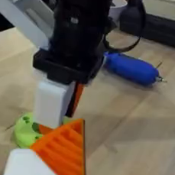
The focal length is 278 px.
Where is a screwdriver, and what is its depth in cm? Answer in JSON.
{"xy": [131, 69], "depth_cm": 57.9}
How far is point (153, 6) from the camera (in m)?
0.805
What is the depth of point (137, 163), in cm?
40.2
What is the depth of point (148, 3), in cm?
80.7
